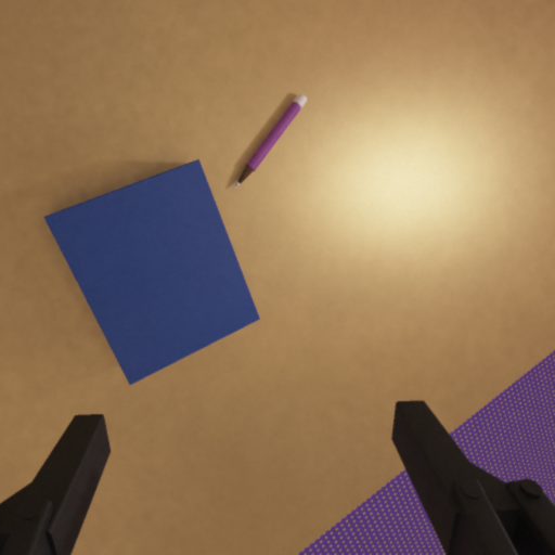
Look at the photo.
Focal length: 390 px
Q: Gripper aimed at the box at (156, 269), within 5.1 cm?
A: No.
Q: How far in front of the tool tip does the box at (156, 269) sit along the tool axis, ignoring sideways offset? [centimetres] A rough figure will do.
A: ~23 cm.
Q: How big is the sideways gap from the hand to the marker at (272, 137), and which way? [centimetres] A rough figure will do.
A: Right 3 cm.
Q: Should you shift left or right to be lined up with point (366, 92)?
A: Right.
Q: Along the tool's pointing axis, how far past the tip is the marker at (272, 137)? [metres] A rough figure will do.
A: ~0.34 m.
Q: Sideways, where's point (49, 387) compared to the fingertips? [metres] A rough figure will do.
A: Left 0.20 m.
